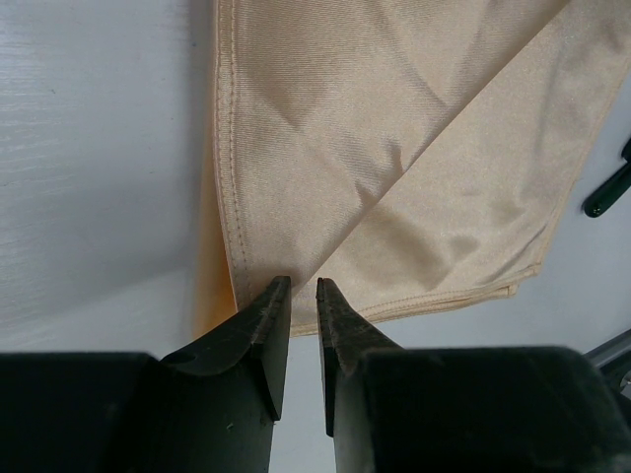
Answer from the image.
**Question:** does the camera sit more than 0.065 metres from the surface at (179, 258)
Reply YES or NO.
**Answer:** YES.

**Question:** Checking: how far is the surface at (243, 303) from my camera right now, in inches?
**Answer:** About 6.5 inches.

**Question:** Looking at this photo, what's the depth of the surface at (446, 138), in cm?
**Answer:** About 19.1 centimetres.

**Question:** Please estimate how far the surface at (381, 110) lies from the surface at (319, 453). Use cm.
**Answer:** About 22.6 centimetres.

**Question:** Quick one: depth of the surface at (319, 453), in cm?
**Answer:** About 26.3 centimetres.

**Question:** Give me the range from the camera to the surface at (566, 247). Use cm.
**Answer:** About 30.5 centimetres.

